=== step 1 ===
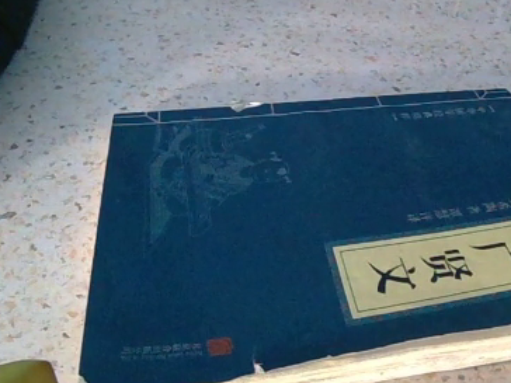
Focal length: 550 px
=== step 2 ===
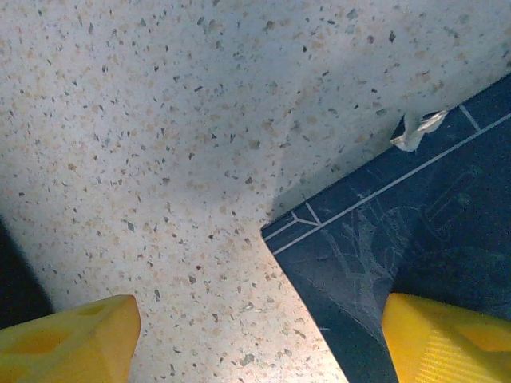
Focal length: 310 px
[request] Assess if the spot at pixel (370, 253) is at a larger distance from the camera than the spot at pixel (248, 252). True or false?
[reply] False.
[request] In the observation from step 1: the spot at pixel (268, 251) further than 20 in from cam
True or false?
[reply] False.
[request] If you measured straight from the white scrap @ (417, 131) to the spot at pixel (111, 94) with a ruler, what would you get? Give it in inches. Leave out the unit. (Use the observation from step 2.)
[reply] 4.6
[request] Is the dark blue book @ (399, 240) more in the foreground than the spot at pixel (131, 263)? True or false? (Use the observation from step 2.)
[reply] True.
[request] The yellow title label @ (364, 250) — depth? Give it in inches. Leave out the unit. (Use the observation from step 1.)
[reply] 7.3
